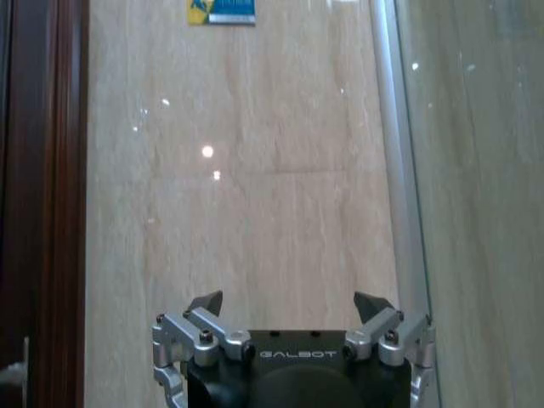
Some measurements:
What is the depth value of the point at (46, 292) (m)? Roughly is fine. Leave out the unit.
0.38
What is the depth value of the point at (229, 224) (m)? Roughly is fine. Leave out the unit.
0.44
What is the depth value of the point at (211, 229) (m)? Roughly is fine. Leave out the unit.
0.43
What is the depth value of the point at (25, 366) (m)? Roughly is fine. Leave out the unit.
0.45
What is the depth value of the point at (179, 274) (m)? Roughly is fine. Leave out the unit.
0.42
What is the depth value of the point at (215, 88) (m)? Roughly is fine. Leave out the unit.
0.46
